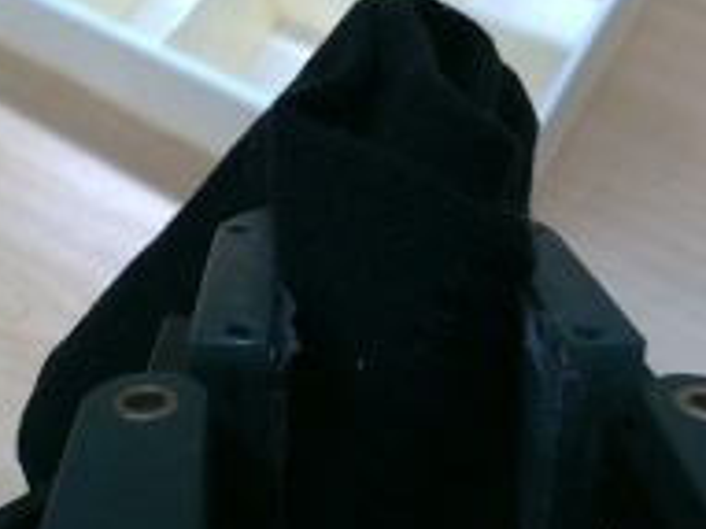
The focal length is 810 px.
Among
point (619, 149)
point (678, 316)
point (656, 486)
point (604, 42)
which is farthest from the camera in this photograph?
point (619, 149)

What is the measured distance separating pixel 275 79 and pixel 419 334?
219 mm

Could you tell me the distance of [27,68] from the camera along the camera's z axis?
0.996 ft

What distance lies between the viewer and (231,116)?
21.1 centimetres

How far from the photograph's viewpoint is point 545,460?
0.078 meters

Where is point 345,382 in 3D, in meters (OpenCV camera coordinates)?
(-0.001, 0.012, 0.083)

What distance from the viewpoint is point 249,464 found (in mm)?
76

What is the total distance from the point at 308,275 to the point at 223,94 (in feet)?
0.409

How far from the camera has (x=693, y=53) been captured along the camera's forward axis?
0.271m

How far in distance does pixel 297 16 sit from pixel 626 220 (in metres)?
0.133

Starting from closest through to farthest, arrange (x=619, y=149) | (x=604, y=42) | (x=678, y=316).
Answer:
1. (x=604, y=42)
2. (x=678, y=316)
3. (x=619, y=149)

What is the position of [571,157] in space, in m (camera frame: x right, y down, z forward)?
(0.070, -0.035, 0.263)

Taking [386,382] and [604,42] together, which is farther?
[604,42]

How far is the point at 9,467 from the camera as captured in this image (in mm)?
248

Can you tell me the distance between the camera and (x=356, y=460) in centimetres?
8.2

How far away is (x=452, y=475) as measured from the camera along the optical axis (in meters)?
0.084

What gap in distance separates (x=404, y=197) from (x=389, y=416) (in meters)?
0.022

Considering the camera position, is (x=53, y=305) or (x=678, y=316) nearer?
(x=678, y=316)

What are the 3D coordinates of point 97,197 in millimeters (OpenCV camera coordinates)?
(-90, -24, 279)

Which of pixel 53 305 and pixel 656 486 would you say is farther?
pixel 53 305

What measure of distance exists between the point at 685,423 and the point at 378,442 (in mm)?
29

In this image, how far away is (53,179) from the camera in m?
0.284

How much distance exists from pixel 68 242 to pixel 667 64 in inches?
8.35
